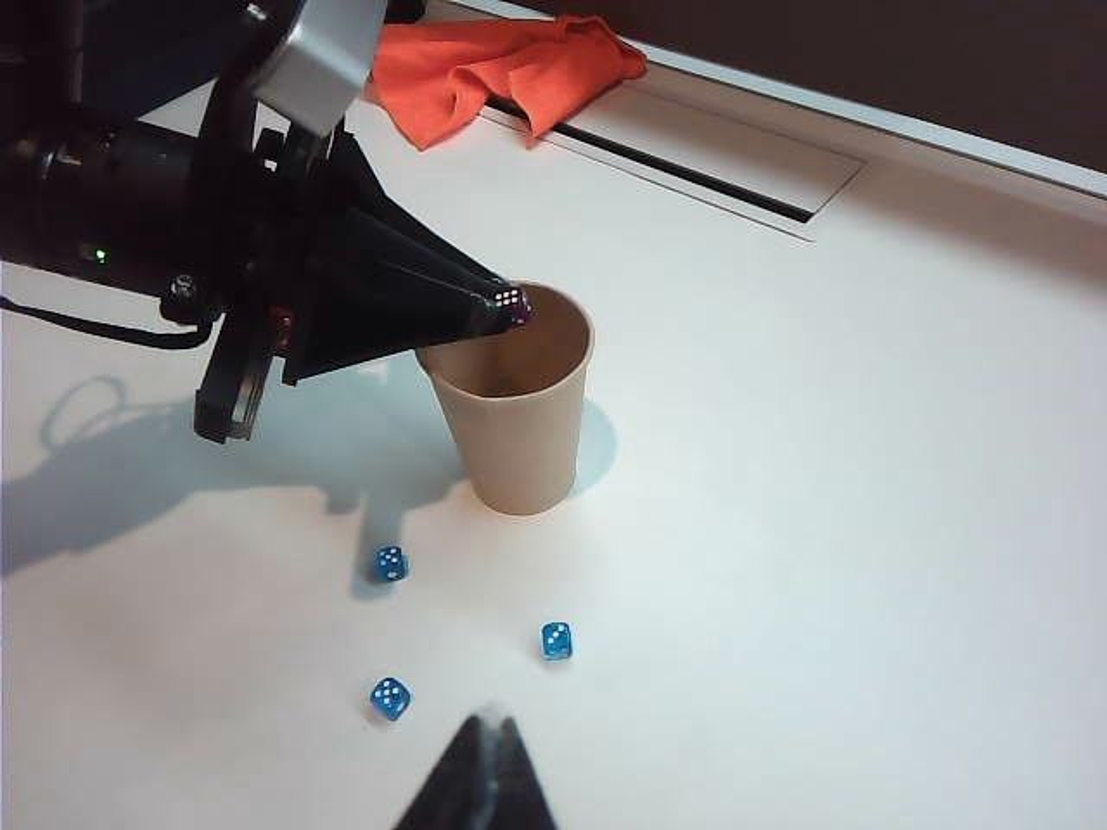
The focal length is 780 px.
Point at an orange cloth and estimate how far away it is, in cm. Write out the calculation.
Pixel: (436, 70)
Endpoints: (376, 88), (640, 73)
Size in the image = √((640 − 376)² + (88 − 73)²) = 264 px
Real size ≈ 22.2 cm
Distance = focal length × real size / size in the image = 780 × 22.2 / 264 = 65.6 cm
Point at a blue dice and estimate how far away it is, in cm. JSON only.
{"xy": [556, 632], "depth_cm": 32.5}
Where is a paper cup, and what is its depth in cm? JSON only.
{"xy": [497, 436], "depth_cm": 32.7}
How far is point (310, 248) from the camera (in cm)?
25.4
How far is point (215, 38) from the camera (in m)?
0.699
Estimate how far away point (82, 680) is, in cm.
33.4
